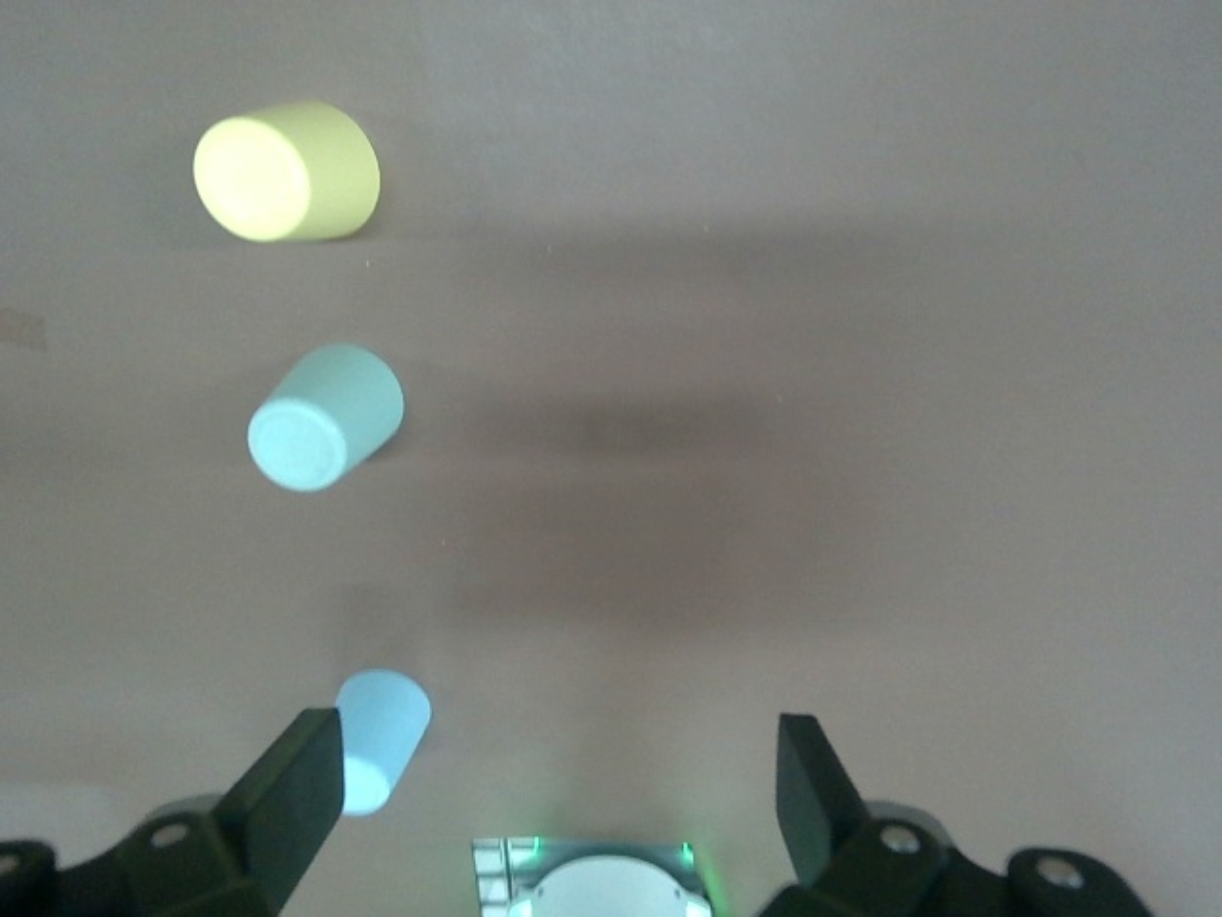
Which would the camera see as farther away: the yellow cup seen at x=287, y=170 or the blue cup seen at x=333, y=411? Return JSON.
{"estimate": "blue cup"}
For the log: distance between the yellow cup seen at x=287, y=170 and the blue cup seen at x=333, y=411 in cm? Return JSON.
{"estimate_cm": 12.9}
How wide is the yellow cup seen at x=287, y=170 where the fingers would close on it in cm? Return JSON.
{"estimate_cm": 6.6}
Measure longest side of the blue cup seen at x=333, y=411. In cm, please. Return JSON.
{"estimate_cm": 10.2}
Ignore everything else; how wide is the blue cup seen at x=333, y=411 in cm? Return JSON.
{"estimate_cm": 6.6}
